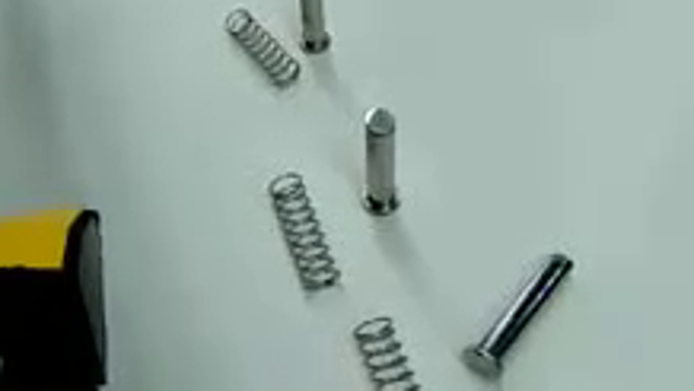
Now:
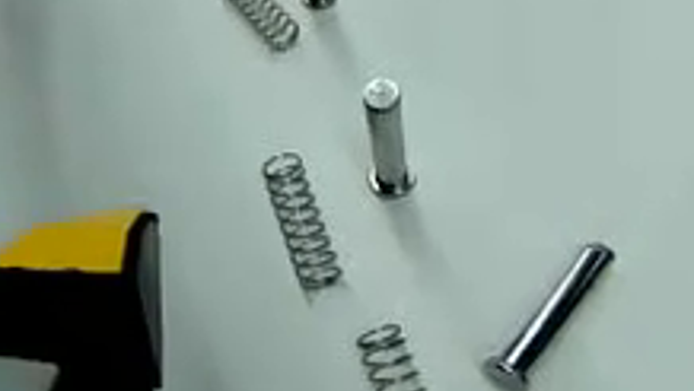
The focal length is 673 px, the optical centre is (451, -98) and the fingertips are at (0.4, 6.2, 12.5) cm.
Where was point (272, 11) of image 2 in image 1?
[275, 51]
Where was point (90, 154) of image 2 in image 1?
[108, 173]
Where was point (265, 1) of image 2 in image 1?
[269, 43]
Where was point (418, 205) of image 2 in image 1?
[403, 220]
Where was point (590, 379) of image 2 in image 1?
[555, 368]
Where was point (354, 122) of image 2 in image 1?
[352, 148]
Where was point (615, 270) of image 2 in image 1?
[574, 276]
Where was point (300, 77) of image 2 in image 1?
[301, 110]
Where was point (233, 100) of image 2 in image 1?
[241, 128]
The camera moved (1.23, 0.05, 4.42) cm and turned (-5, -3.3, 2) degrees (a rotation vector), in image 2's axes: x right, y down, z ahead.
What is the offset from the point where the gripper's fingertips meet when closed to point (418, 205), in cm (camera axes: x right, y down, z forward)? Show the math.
Same point in image 1: (403, 220)
Lens distortion: too large to triangulate
Depth by eye ~ 22.8 cm
Right of the camera ~ -1.2 cm
Down from the camera ~ 11.1 cm
Offset = (right, down, depth) - fingertips = (-1.2, 11.1, 22.8) - (0.4, 6.2, 12.5) = (-1.6, 4.9, 10.3) cm
Between the fingers? no
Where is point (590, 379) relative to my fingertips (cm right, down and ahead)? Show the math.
Same point in image 1: (555, 368)
Lens distortion: noticeable, but triangulation still works here
With the camera's turn undone = (555, 368) rotated by (5, 3.3, -2) degrees = (603, 286)
Shift in y = 286 - 379 = -93 px
Pixels from centre = 286 - (-98) = 384 px
Depth = (focal length * move down - pixels from centre * move ahead) / shift = (673 * 0.05 - 384 * 4.42) / (-93) = (33.65 - 1697.28) / (-93) = -1663.63 / (-93) = 17.9 cm
Right of the camera ~ 4.7 cm
Down from the camera ~ 15.9 cm
Offset = (right, down, depth) - fingertips = (4.7, 15.9, 17.9) - (0.4, 6.2, 12.5) = (4.3, 9.7, 5.4) cm
Between the fingers? no
